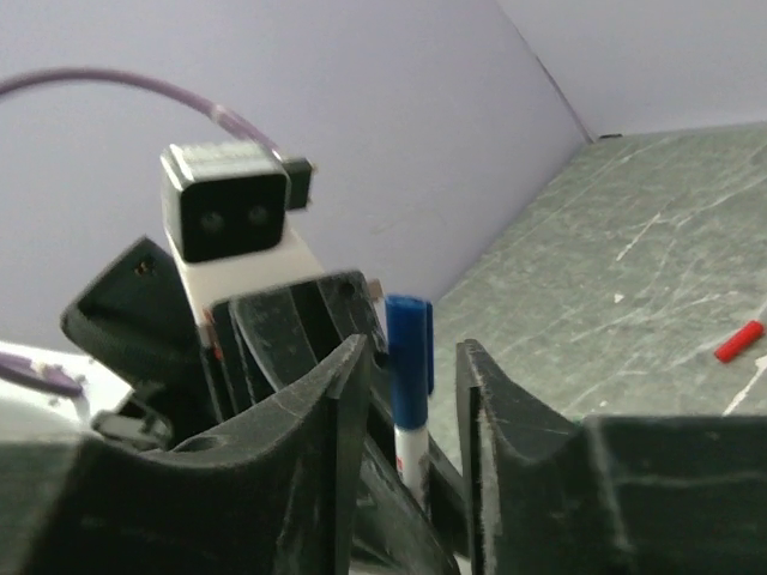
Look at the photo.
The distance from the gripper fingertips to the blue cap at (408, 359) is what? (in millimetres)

3 mm

